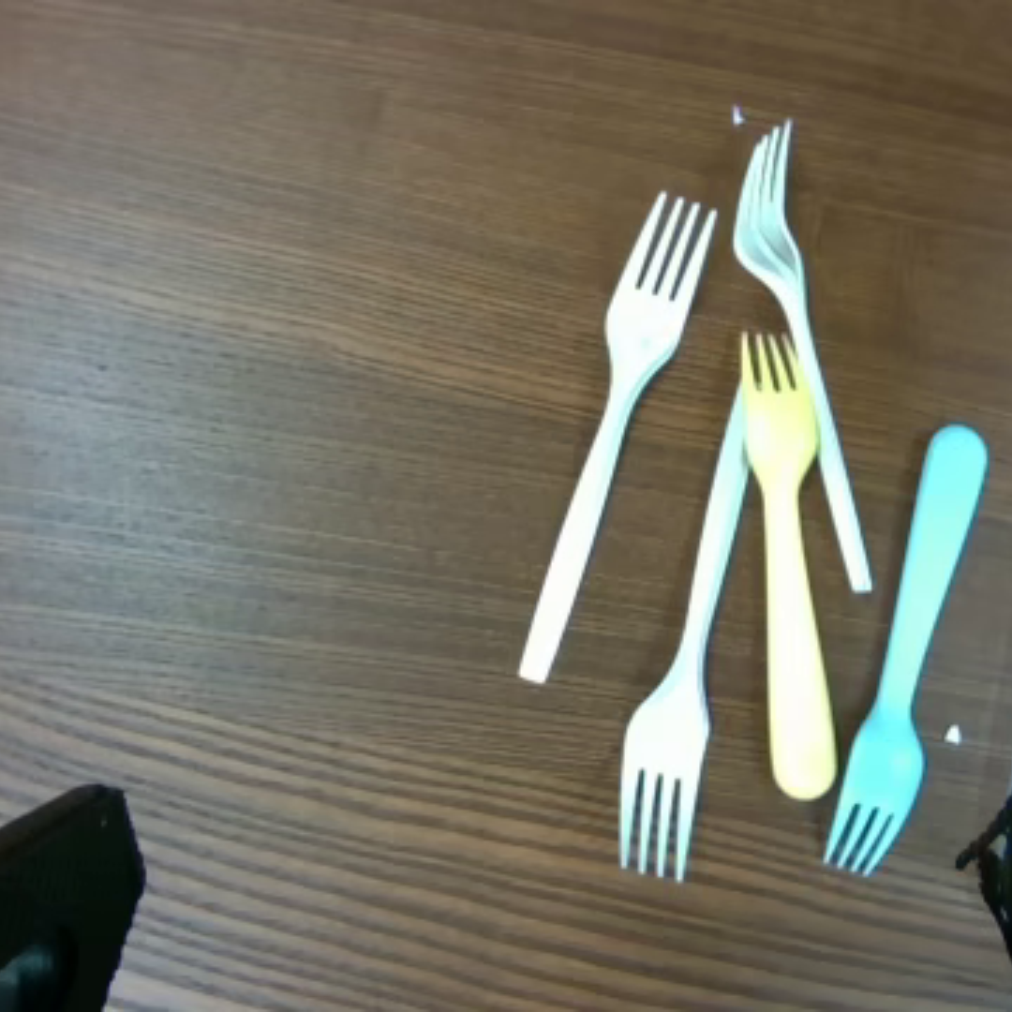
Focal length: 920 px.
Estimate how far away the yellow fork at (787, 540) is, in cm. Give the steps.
Actual size ≈ 15.6 cm
Opposite edges: (775, 339), (803, 799)
Apparent size = √((803 - 775)² + (799 - 339)²) = 461 px
Depth = focal length × actual size / apparent size = 920 × 15.6 / 461 = 31.1 cm
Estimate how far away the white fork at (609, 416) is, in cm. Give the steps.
Actual size ≈ 17.1 cm
Opposite edges: (520, 664), (686, 207)
Apparent size = √((686 - 520)² + (664 - 207)²) = 486 px
Depth = focal length × actual size / apparent size = 920 × 17.1 / 486 = 32.4 cm
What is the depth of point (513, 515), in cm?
30.6
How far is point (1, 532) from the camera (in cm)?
29.3
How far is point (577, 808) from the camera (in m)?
0.295
